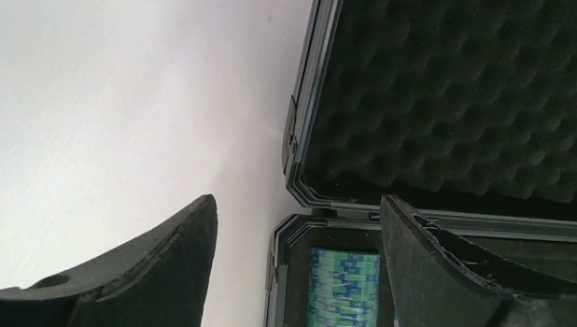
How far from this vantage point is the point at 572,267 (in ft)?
0.837

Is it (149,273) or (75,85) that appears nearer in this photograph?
(149,273)

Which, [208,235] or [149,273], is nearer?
[149,273]

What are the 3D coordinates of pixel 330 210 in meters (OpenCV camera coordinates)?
(0.024, 0.027, 0.227)

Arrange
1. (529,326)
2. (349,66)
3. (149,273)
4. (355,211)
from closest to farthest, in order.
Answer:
1. (529,326)
2. (149,273)
3. (349,66)
4. (355,211)

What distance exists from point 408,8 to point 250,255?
0.574 feet

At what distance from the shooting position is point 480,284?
0.222ft

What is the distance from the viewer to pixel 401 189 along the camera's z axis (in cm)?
23.6

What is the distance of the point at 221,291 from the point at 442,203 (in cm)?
14.8

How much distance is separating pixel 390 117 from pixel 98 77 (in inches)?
7.29

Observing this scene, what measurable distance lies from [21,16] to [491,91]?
28.8 centimetres

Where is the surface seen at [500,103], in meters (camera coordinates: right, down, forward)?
(0.120, -0.034, 0.220)

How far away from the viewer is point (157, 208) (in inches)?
10.15

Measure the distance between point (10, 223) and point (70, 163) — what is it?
0.048 metres

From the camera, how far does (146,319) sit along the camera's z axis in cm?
8.1

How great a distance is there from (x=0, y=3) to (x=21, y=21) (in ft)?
0.054

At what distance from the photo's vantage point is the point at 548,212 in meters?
0.248

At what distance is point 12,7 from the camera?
0.835 feet

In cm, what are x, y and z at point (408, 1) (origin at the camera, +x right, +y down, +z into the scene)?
(5.7, -7.6, 18.5)

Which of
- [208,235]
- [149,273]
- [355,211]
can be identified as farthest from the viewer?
[355,211]

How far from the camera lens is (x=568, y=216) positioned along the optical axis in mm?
251

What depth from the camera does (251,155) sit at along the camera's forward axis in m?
0.272
